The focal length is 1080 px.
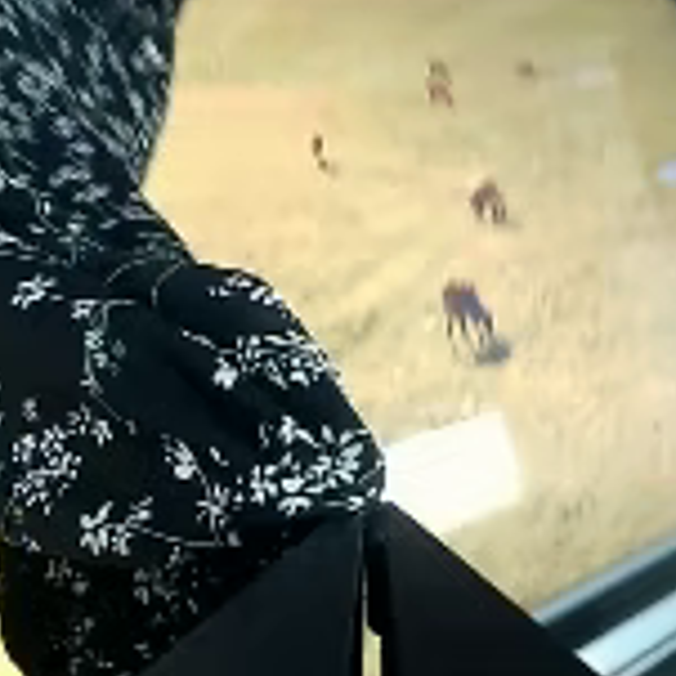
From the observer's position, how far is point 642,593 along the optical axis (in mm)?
839

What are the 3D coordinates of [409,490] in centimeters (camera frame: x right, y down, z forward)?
(4.8, 10.2, 72.1)

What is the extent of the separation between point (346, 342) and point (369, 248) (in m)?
0.078

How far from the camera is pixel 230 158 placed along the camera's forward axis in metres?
0.697

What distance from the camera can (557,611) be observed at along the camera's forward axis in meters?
0.776

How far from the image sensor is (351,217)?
0.759 m

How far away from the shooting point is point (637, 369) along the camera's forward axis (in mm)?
921

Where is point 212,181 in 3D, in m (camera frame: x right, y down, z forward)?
(-0.079, -0.099, 0.681)

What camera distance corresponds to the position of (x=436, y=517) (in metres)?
0.729

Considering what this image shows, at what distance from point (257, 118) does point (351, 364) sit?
17.8cm

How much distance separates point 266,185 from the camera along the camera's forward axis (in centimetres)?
71.0

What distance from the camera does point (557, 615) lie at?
2.542ft

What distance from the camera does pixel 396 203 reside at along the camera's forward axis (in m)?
0.792

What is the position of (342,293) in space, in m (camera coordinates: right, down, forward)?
(0.003, -0.030, 0.733)
